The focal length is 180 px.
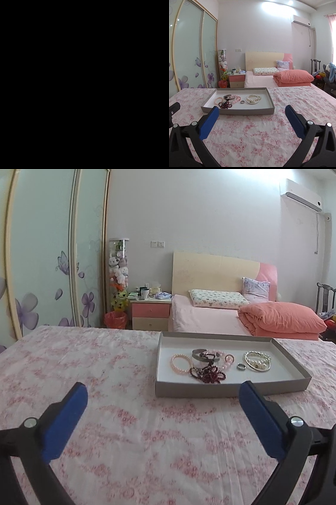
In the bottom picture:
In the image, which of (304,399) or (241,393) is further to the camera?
(304,399)

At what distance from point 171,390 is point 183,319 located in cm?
129.4

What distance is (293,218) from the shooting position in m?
1.873

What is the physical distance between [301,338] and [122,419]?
1480 millimetres

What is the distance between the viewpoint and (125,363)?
0.391 meters

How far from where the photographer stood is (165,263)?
220.8 centimetres

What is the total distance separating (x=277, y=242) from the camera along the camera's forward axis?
2.058 meters

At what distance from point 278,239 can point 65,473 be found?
3.015 meters

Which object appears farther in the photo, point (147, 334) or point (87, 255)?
point (87, 255)

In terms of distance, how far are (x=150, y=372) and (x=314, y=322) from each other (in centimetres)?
147.2

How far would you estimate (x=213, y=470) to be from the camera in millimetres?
179

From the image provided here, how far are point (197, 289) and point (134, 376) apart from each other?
206.2 cm

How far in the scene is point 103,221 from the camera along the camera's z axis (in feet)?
6.145

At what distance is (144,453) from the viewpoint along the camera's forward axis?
20.1 cm

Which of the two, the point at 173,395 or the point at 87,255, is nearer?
the point at 173,395

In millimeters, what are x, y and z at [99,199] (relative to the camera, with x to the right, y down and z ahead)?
(-806, -1621, 1611)

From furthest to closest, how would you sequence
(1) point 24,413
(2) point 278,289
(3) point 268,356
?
1. (2) point 278,289
2. (3) point 268,356
3. (1) point 24,413

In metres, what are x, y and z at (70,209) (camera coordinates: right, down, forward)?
(-0.826, -1.082, 1.114)

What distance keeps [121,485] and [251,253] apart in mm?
2661

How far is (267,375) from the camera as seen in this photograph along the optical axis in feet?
1.195

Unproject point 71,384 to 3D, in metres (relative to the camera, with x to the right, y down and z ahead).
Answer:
(-0.182, 0.091, 0.307)

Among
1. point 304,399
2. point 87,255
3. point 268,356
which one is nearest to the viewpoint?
point 304,399

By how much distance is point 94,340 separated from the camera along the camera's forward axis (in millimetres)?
482
